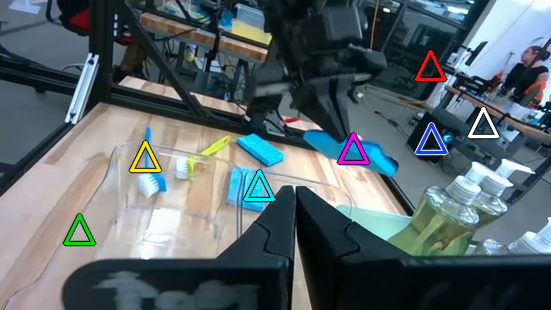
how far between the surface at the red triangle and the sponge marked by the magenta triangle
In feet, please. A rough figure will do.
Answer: The distance is about 17 feet.
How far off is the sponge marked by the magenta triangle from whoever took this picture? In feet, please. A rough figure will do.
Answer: 1 foot.
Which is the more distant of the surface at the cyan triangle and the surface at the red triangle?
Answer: I'd go with the surface at the red triangle.
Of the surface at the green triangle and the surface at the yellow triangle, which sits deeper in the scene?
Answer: The surface at the yellow triangle is further.
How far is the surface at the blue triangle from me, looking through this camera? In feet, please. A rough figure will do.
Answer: 12 feet.
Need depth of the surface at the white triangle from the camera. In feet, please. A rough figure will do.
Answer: It's 12 feet away.
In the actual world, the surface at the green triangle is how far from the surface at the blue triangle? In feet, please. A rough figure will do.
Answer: roughly 13 feet
